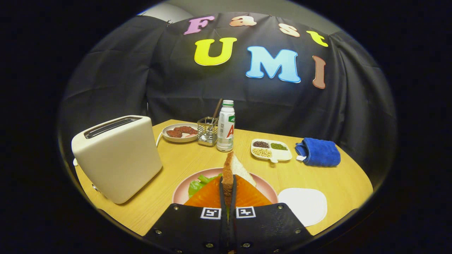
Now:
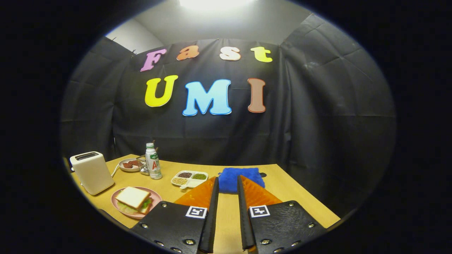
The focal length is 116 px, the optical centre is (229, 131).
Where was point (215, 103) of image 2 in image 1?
[283, 70]
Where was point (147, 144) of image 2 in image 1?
[225, 101]
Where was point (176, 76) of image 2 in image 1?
[235, 38]
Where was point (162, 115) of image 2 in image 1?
[218, 76]
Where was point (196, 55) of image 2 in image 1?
[253, 24]
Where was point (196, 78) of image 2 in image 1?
[258, 44]
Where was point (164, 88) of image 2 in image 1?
[221, 48]
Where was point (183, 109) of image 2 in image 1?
[247, 70]
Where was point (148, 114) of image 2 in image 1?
[199, 73]
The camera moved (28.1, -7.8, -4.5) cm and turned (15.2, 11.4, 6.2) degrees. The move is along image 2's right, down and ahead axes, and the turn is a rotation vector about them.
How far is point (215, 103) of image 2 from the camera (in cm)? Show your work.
Match in image 1: (283, 70)
Lens distortion: too large to triangulate
Depth ≈ 81.3 cm
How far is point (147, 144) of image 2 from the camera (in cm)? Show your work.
Match in image 1: (225, 101)
Lens distortion: too large to triangulate
Depth ≈ 43.3 cm
